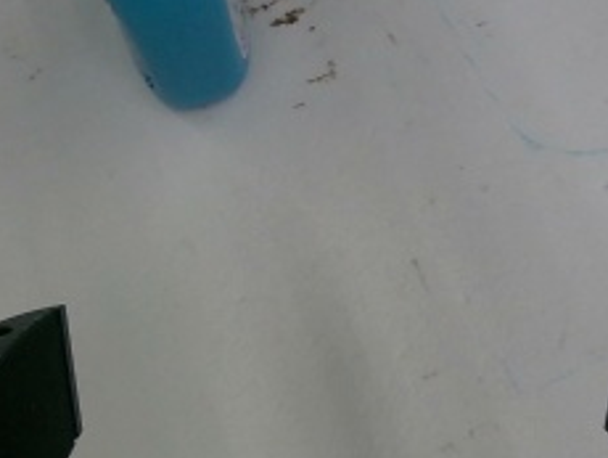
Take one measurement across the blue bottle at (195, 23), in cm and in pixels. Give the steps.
Actual size ≈ 4.2 cm
Edge pixels: (132, 47), (239, 8)
Size in pixels = √((239 - 132)² + (47 - 8)²) = 114 px
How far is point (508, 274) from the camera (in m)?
0.23
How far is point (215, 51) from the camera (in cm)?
22.0
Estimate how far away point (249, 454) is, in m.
0.22
